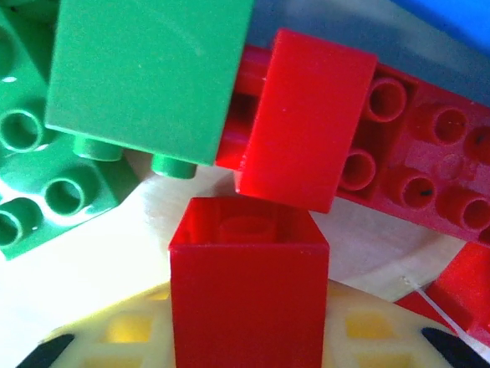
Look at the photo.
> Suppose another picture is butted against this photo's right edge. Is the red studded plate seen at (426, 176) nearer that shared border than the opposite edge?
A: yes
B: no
A
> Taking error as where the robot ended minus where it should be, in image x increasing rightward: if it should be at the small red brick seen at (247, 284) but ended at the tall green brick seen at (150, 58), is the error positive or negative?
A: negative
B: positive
A
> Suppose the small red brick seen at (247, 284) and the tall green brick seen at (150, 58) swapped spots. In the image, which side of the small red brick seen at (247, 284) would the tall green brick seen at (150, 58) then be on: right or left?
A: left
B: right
B
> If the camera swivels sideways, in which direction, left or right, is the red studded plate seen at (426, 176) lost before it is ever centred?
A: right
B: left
B
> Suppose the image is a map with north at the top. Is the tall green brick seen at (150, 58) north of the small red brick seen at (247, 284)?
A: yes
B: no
A
